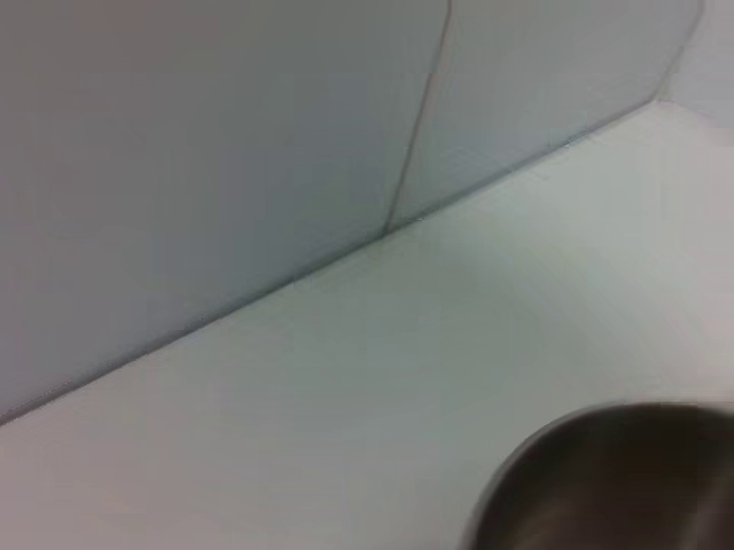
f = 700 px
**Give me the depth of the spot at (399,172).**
The depth is 0.424 metres.

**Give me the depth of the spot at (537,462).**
The depth is 0.245 metres.

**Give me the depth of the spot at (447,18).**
The depth is 0.364 metres.

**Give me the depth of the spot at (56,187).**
The depth is 0.255 metres.

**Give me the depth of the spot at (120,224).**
The depth is 0.288 metres.

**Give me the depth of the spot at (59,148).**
The depth is 0.246 metres.

